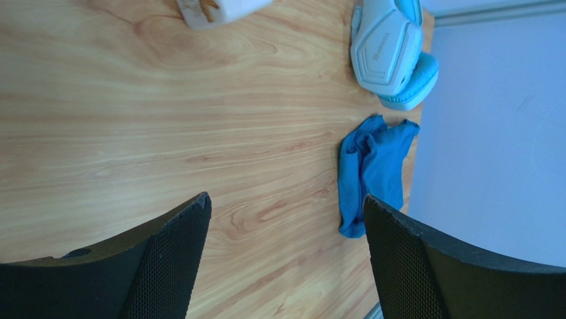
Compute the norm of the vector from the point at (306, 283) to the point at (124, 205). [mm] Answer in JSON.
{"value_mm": 323}
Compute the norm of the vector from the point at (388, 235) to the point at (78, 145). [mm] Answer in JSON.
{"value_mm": 209}
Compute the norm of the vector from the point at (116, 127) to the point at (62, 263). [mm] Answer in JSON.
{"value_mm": 182}
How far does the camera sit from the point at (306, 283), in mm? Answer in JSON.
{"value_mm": 459}
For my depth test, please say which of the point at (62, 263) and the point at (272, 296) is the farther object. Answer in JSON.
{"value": "point at (272, 296)"}
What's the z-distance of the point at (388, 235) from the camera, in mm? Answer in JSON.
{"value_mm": 112}
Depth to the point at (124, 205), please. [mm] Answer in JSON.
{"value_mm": 229}
